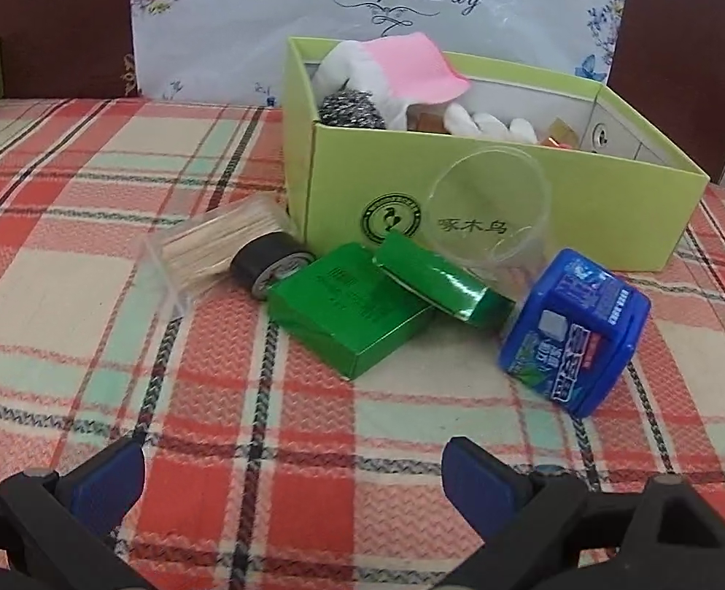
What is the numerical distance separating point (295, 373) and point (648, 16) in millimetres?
505

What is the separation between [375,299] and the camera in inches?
10.59

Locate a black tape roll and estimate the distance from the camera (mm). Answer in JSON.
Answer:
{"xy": [270, 267], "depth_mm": 268}

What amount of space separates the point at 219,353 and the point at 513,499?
180mm

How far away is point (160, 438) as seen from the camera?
207 millimetres

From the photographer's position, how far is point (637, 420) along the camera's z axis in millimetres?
255

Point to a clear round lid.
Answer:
(489, 207)

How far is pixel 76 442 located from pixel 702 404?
331mm

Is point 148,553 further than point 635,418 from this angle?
No

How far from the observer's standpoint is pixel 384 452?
0.222m

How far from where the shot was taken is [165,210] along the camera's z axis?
1.086 feet

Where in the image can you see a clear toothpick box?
(216, 249)

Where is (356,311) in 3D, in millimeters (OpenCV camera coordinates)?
(-3, 8, 261)

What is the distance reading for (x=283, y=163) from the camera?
1.268 feet

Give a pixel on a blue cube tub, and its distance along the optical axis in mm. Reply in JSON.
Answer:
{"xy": [574, 332], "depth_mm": 231}

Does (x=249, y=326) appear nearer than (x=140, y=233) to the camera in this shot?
Yes

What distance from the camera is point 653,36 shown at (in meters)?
0.464

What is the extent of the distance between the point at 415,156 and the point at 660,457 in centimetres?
19.9

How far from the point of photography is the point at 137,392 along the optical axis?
22.3 centimetres

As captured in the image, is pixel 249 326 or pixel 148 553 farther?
pixel 249 326

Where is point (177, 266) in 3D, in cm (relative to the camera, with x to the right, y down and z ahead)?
(-10.0, -1.6, 28.2)
